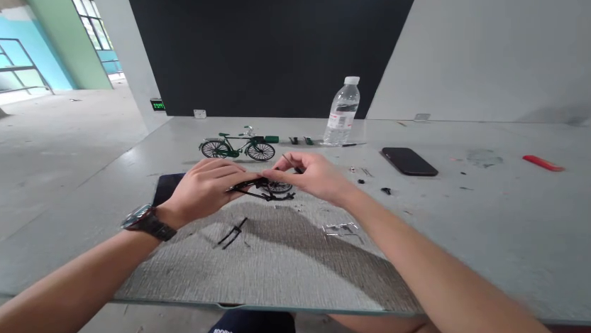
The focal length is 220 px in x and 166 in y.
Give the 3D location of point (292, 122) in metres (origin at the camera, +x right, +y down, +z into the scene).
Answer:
(-0.015, -0.200, 0.798)

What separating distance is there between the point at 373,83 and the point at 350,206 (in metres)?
0.78

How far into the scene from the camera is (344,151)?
64.5 cm

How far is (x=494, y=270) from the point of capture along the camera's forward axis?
0.34 meters

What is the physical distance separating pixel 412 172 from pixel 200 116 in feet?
2.51

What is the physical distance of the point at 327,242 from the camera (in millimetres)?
331

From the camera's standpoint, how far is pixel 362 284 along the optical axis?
27.8 centimetres

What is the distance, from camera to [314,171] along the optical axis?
0.32 metres

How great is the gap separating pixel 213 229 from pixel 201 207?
8.7 centimetres

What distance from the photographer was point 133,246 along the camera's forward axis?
21.7cm

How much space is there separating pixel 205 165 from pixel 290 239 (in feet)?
0.63

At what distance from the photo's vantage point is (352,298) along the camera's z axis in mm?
258

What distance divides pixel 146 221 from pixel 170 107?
2.506 ft

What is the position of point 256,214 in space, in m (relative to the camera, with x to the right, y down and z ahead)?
(-0.068, 0.109, 0.367)

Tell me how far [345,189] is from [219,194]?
0.16m

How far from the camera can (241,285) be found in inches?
9.81

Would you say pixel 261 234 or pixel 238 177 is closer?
pixel 238 177

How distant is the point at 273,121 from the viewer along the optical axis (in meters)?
0.81

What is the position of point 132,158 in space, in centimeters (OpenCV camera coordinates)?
(-42.3, -3.1, 51.0)
